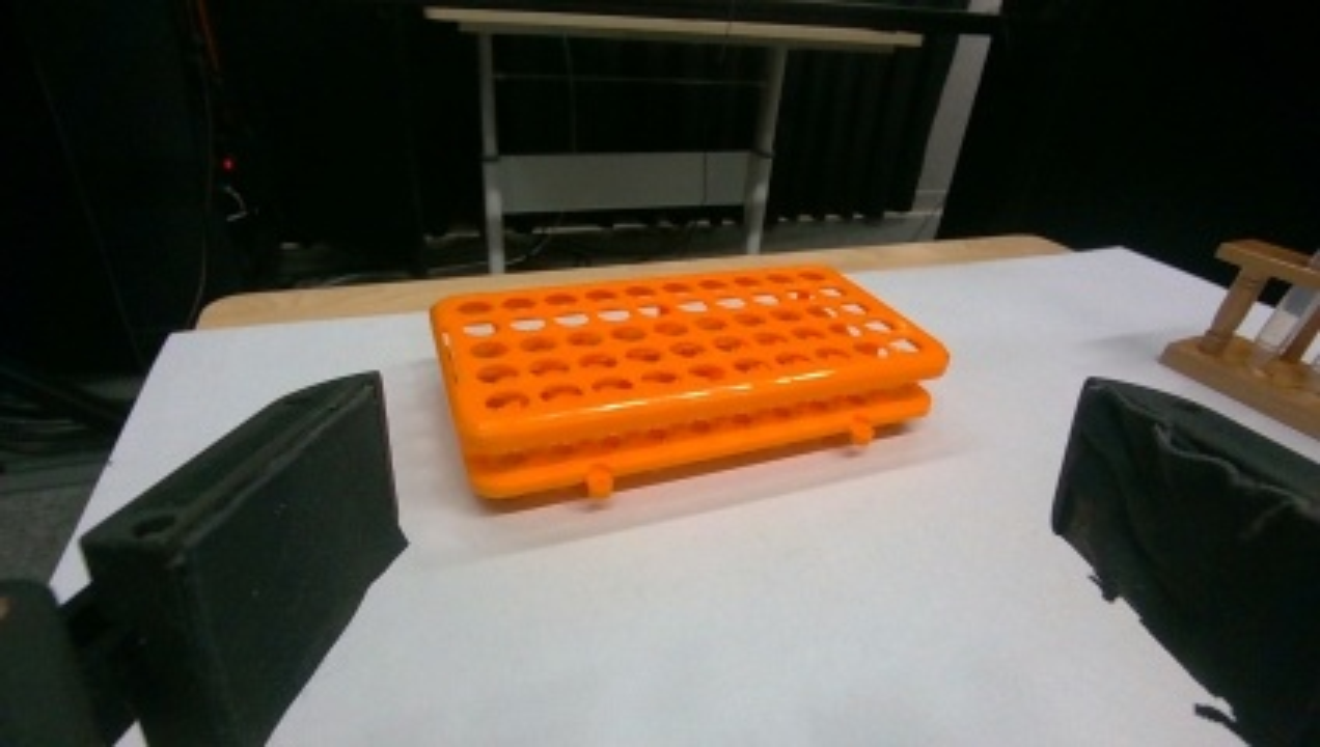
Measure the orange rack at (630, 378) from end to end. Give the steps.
Actual span ≈ 23.7 cm
Edge pixels: (451, 403), (944, 358)
Span in pixels = sqrt((944 - 451)^2 + (403 - 358)^2) = 495 px
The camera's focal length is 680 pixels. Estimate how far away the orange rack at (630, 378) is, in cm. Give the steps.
Distance = focal length * actual span / span in pixels = 680 * 23.7 / 495 = 32.6 cm
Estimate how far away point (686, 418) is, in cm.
29.7
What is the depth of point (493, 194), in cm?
169.6
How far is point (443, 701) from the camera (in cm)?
21.4
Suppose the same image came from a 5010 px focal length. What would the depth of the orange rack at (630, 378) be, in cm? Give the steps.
Distance = focal length * actual span / span in pixels = 5010 * 23.7 / 495 = 239.9 cm
